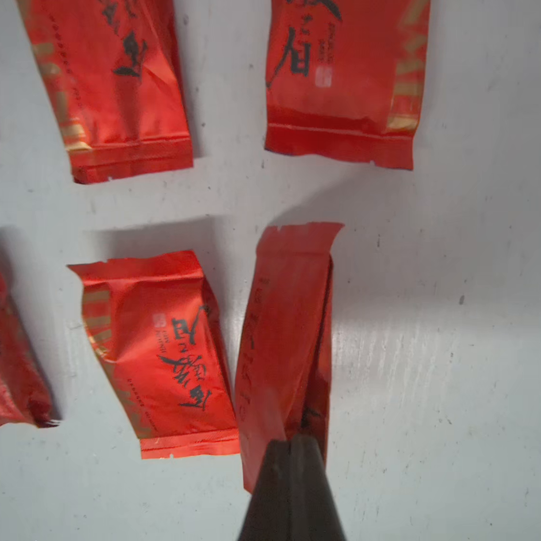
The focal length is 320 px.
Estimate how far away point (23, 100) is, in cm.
13.3
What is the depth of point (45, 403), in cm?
16.1
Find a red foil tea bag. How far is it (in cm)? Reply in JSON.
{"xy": [149, 308], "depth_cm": 12.9}
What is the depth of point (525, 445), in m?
0.152
